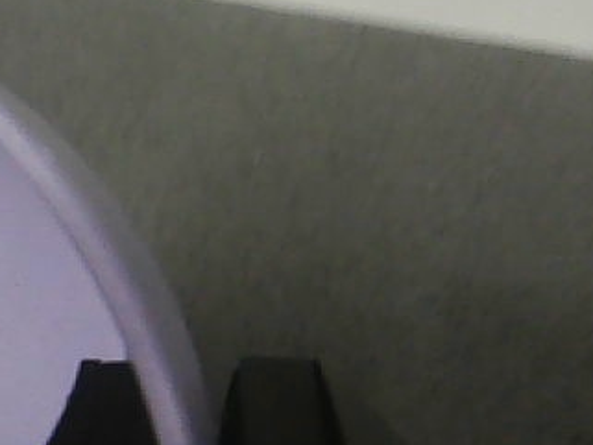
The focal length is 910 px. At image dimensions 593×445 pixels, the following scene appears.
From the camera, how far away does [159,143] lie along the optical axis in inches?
19.02

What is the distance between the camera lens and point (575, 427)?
401 mm

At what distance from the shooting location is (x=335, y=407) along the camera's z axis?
10.2cm

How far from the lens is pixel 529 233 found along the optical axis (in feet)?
1.531

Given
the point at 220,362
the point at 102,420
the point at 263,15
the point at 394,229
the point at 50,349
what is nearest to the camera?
the point at 102,420

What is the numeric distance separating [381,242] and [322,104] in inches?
3.94

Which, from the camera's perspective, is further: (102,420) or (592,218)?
(592,218)

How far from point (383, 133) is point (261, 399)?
15.98 inches

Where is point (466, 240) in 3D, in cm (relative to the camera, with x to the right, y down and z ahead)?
(8.2, 0.9, 45.9)

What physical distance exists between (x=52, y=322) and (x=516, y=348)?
31.7 cm

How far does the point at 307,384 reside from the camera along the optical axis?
109 mm

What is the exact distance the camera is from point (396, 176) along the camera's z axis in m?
0.483

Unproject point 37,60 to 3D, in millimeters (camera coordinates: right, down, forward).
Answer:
(-150, -95, 518)

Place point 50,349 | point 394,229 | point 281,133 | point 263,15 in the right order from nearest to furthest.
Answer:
1. point 50,349
2. point 394,229
3. point 281,133
4. point 263,15

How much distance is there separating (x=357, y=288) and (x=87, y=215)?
0.347 m

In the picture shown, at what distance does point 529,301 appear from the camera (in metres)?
0.440

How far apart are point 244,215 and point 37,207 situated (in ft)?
1.070

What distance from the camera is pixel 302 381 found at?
0.110 meters

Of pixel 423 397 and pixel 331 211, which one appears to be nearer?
pixel 423 397

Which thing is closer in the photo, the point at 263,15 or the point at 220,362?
the point at 220,362

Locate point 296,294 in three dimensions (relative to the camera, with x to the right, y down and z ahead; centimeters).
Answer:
(0.0, 3.4, 42.9)

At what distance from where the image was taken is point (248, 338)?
16.17 inches

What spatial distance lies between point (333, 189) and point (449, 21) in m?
0.167
